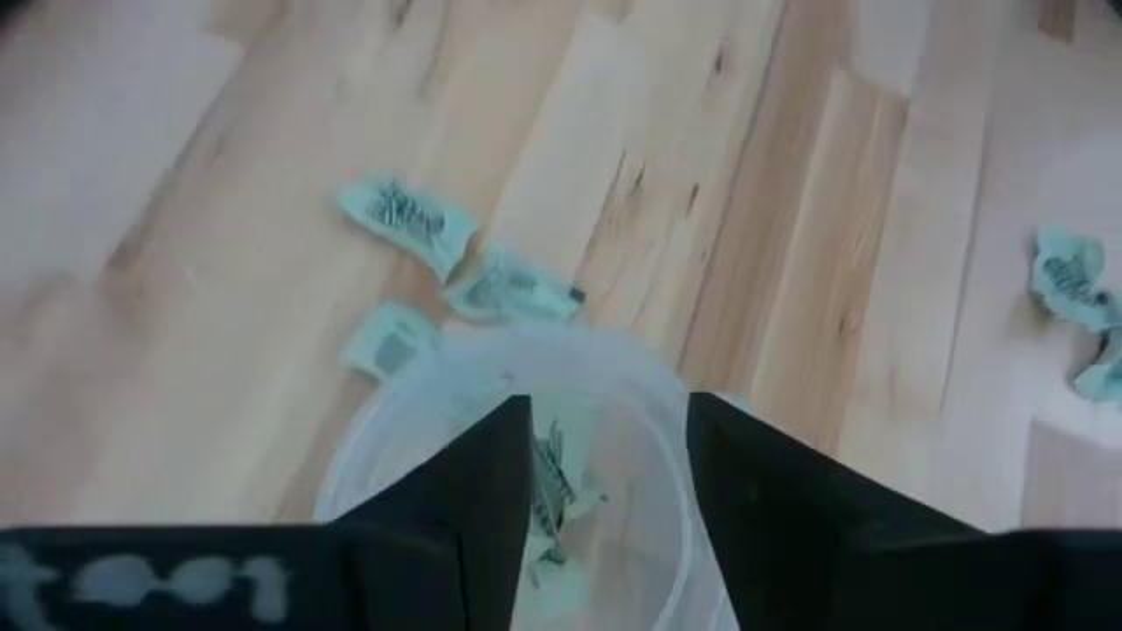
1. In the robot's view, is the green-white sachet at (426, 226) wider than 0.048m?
no
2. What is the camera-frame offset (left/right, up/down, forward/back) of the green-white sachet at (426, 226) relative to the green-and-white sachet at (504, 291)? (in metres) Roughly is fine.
left by 0.03m, then up by 0.03m, then forward by 0.00m
